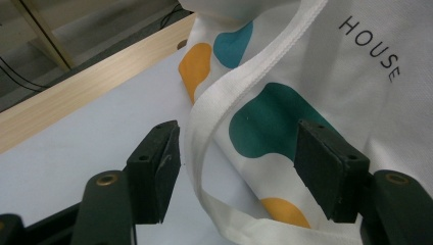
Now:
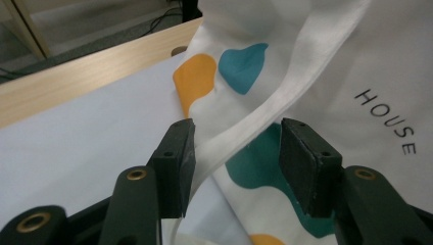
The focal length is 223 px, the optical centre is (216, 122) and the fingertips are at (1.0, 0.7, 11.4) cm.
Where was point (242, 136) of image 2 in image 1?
[236, 106]
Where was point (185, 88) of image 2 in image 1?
[188, 76]
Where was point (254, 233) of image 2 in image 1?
[265, 197]
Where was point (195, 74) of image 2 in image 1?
[195, 61]
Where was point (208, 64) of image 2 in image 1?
[205, 50]
